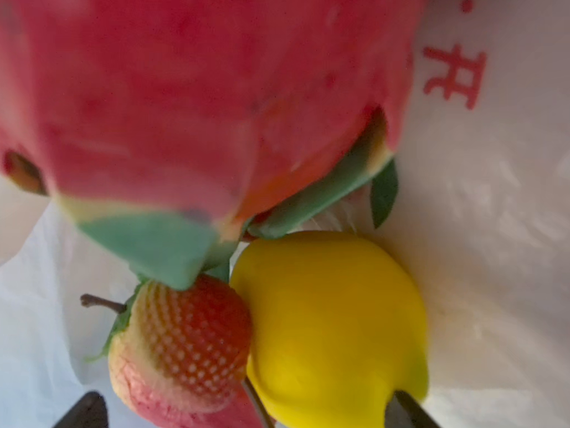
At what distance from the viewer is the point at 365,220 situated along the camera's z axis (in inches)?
5.01

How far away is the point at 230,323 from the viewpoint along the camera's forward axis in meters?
0.10

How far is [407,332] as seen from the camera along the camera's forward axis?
0.344ft

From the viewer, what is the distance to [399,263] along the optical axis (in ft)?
0.40

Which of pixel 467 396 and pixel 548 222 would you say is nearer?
pixel 548 222

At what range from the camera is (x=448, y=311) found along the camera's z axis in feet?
0.38

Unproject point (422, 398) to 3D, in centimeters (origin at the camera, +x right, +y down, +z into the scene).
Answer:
(3.6, 4.6, 10.7)

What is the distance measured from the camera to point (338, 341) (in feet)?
0.33

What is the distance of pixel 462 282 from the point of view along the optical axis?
0.11 m

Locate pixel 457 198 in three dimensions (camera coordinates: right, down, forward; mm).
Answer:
(42, -4, 98)

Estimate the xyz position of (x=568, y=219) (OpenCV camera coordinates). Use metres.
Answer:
(0.055, 0.001, 0.082)

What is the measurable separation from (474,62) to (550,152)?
0.02 m

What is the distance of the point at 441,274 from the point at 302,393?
0.05 metres

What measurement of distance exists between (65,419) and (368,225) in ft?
0.32

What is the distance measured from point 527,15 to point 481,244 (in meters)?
0.05

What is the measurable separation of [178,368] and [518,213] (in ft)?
0.29

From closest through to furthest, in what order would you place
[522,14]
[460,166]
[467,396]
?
[522,14] < [460,166] < [467,396]

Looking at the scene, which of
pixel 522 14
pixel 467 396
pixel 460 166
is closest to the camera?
pixel 522 14

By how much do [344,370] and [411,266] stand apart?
0.04 meters

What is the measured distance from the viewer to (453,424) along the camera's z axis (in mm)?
135

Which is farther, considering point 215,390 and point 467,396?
point 467,396

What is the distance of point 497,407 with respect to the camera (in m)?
0.12
